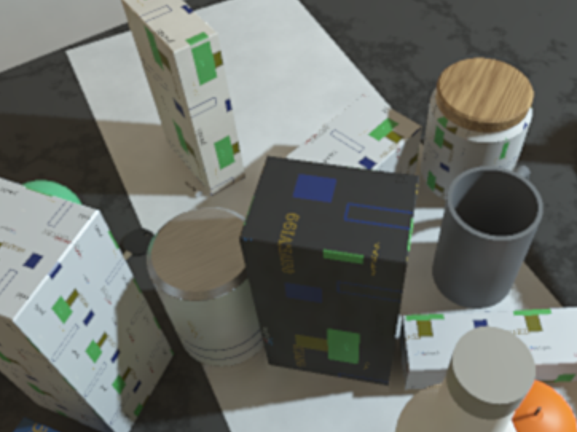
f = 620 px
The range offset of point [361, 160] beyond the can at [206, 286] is 104 millimetres.
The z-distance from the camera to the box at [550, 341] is 428 millimetres.
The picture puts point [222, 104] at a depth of 509 millimetres.
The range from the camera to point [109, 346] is 391 millimetres.
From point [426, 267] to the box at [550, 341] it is 121 millimetres.
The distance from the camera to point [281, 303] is 388 millimetres.
